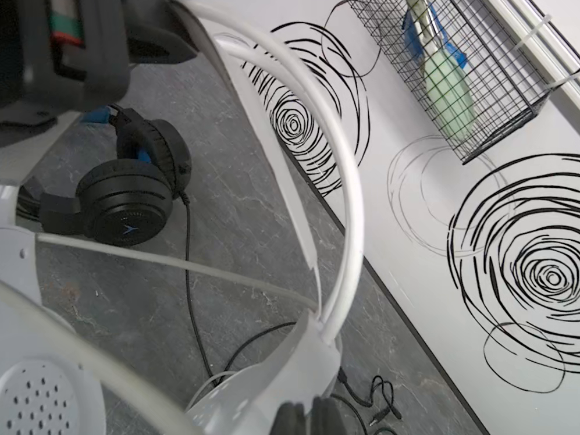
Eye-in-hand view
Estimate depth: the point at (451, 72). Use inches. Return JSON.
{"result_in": 15.8}
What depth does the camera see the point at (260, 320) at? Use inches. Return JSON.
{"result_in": 21.3}
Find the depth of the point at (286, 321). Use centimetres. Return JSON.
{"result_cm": 56.4}
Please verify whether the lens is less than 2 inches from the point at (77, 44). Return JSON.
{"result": false}
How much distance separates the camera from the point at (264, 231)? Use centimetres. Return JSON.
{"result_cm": 62.0}
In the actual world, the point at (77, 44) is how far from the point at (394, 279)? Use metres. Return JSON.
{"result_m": 0.714}
